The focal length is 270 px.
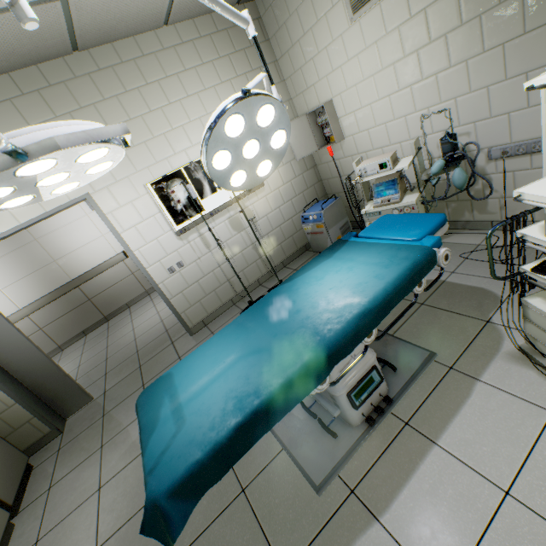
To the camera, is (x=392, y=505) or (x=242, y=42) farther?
(x=242, y=42)

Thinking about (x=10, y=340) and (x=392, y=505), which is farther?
(x=10, y=340)

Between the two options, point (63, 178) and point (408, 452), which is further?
point (408, 452)

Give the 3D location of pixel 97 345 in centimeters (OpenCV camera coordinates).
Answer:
(-327, 136, 510)

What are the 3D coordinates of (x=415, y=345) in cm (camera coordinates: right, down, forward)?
(107, 55, 205)

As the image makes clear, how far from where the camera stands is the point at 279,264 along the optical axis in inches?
170

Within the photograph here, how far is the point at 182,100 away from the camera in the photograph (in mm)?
3285

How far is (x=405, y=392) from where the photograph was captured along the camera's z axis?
1809 mm

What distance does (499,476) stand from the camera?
130 cm

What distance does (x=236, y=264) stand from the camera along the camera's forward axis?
398cm

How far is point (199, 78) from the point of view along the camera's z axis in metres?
3.33

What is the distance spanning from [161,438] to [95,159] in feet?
4.01

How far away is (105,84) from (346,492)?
13.5 ft

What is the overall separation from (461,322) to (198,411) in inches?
78.2

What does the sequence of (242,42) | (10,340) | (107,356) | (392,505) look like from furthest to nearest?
(107,356), (242,42), (10,340), (392,505)

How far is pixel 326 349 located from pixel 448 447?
950 millimetres

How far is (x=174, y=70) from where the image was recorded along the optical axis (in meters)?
3.19

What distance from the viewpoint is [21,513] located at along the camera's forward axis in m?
2.43

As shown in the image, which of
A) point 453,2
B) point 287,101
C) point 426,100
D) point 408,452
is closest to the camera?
point 408,452

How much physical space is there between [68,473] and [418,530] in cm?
301

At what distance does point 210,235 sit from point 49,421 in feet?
9.37

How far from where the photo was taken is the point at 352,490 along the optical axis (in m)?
1.50

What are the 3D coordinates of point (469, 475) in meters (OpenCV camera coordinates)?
(0.97, 1.00, 1.34)
